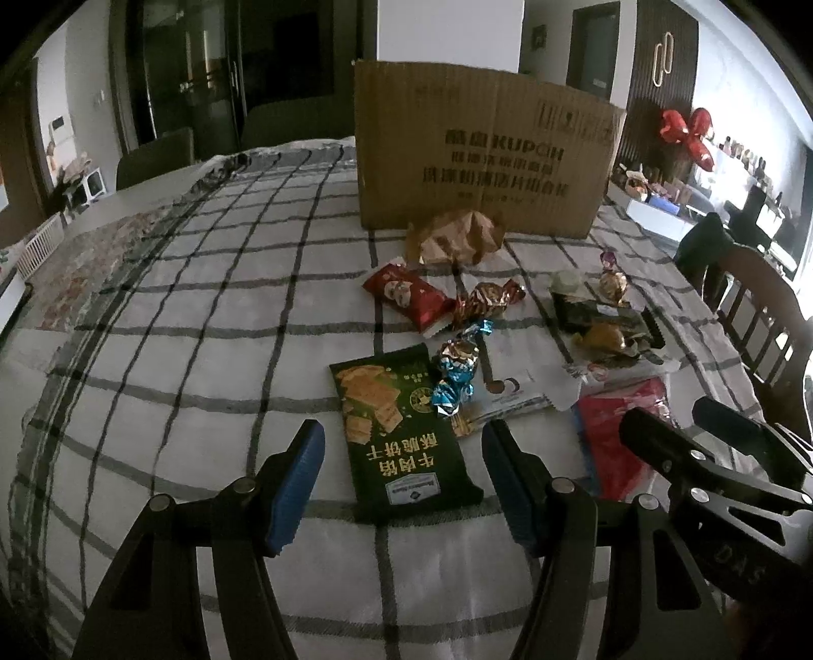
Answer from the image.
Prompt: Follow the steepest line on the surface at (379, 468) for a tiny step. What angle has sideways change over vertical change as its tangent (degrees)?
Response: 86

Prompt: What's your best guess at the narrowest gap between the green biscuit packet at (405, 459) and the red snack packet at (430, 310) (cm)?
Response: 1.3

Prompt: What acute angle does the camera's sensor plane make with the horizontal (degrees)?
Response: 44

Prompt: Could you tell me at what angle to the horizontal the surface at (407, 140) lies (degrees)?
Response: 88

